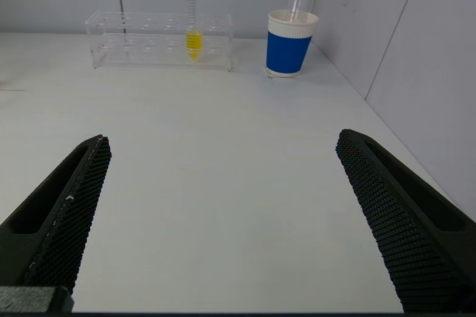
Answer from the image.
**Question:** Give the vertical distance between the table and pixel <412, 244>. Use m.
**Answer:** 0.144

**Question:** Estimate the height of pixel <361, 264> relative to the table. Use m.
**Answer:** 0.000

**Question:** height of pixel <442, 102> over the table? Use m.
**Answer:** 0.067

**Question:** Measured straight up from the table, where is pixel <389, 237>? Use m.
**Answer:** 0.137

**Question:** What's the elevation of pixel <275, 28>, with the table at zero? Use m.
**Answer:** 0.076

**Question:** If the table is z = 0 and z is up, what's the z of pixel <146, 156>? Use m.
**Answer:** 0.000

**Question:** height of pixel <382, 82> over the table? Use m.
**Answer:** 0.040

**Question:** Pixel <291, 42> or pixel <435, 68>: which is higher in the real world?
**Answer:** pixel <435, 68>

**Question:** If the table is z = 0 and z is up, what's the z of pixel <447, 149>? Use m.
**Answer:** 0.034

